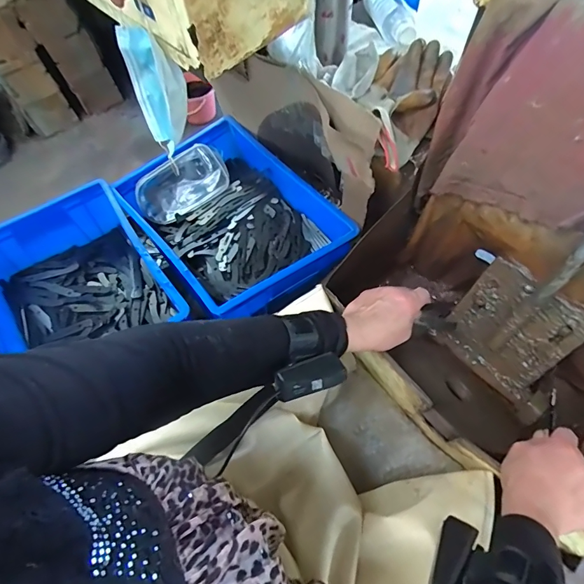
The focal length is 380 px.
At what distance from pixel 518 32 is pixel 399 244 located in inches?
12.93

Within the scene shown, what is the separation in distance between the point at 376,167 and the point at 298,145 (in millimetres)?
209

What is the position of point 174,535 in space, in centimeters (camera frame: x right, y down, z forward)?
(-7.1, 14.8, 23.3)

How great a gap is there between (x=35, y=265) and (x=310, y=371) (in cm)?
70.8

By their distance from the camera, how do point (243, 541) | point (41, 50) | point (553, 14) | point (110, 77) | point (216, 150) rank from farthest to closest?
point (110, 77) > point (41, 50) > point (216, 150) > point (553, 14) > point (243, 541)

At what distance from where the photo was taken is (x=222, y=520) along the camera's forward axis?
25.6 centimetres

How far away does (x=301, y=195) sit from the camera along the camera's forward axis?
77.8cm

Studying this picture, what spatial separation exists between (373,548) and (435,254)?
439 mm

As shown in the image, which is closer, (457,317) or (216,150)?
(457,317)

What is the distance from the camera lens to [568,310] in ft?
1.653

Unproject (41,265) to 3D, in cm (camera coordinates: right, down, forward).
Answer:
(-52.1, -5.5, 80.1)

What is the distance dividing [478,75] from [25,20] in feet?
5.742

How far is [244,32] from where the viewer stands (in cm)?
47.4

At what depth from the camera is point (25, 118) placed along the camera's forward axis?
1.910 metres

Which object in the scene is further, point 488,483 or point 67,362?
point 488,483

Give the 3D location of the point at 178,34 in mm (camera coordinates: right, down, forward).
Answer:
(-133, -302, 450)

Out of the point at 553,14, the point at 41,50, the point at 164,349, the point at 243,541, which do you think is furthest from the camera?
the point at 41,50

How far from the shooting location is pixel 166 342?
1.092 ft

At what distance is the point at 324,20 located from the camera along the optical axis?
0.607 meters

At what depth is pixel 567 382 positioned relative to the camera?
0.598 metres

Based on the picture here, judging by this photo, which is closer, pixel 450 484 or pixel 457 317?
pixel 450 484

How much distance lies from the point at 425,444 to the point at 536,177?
372 millimetres

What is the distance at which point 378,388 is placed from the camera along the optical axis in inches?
22.64
